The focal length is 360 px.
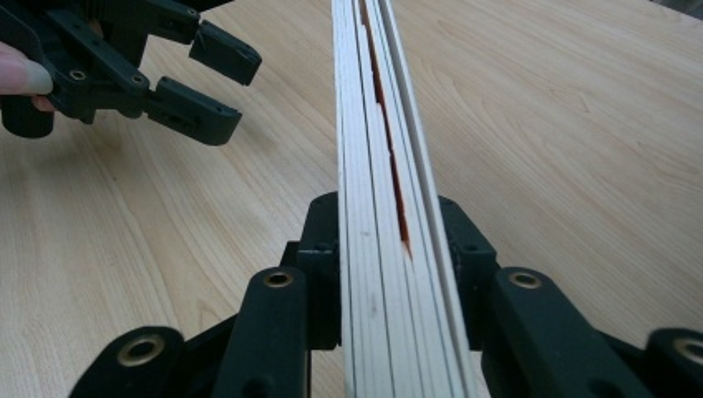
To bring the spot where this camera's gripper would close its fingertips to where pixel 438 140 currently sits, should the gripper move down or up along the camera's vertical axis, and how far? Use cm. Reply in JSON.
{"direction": "up", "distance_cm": 4.6}

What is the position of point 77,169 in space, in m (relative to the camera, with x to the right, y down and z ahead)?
(-0.182, -0.019, 0.238)

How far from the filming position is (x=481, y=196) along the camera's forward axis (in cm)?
21.7

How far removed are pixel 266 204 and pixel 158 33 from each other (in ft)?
0.382

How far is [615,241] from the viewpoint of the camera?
198 millimetres

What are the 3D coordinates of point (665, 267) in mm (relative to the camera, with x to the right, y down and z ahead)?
(166, 36, 188)

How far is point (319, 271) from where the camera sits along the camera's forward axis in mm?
78

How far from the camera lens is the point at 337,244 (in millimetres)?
81

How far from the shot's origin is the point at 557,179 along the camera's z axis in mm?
224

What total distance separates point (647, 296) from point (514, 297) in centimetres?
16.9

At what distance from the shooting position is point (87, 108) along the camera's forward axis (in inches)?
6.21

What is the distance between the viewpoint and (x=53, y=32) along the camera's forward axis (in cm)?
15.3

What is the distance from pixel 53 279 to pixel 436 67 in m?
0.292

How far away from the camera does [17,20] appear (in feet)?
0.467

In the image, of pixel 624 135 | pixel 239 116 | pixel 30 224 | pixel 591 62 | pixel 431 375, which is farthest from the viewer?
pixel 591 62

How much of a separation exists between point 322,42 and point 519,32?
6.93 inches

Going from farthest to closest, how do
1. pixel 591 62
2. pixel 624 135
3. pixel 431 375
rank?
pixel 591 62
pixel 624 135
pixel 431 375

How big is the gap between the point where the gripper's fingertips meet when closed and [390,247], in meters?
0.038

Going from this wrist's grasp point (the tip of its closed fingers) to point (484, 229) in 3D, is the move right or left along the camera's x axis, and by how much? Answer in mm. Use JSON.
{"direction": "right", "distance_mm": 67}

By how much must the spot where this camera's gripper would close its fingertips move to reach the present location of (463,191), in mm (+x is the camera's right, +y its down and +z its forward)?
(60, -11, 107)

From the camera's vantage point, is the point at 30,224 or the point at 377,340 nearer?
the point at 377,340

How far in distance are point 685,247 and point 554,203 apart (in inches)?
2.68

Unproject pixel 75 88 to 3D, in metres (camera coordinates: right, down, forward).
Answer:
(-0.114, -0.046, 0.148)

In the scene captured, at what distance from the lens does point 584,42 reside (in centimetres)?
30.8

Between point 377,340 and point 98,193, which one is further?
point 98,193
